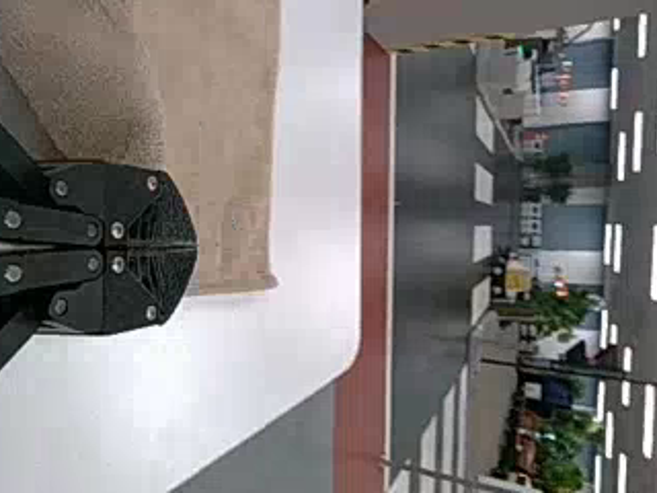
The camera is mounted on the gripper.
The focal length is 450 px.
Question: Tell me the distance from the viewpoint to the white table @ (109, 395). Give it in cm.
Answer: 27 centimeters

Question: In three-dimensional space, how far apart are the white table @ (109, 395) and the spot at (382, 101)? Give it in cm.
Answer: 293 centimeters

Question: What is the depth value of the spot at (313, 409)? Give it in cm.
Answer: 220 centimeters

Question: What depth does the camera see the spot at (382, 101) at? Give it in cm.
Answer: 296 centimeters

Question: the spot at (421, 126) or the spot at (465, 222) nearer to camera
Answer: The spot at (421, 126)

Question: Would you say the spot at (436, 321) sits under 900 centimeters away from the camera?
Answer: Yes

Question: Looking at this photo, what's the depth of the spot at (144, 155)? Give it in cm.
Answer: 27 centimeters

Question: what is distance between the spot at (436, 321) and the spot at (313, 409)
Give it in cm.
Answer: 260 centimeters

